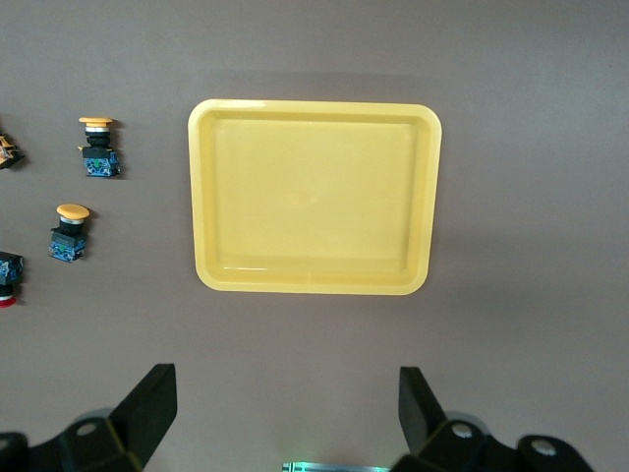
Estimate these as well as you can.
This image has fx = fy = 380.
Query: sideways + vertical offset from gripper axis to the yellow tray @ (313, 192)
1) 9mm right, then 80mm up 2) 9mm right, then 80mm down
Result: 1) 9mm right, then 80mm up
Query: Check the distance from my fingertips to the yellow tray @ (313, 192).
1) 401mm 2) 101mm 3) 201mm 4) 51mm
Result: 1) 401mm
